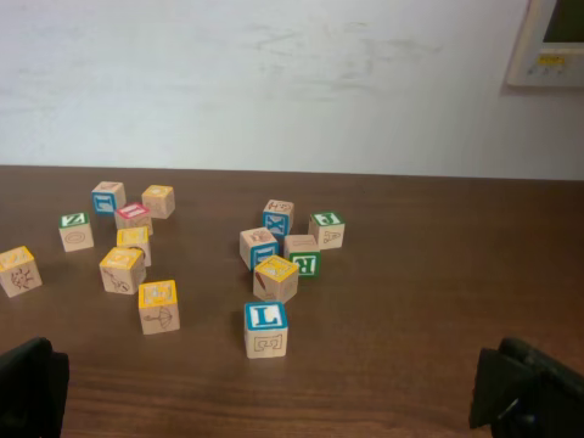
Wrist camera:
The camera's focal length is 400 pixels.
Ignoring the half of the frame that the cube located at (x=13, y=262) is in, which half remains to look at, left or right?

right

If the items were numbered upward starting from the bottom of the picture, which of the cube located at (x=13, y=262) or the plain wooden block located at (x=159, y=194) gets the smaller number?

the cube

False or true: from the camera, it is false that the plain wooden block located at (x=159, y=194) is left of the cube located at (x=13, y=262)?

true

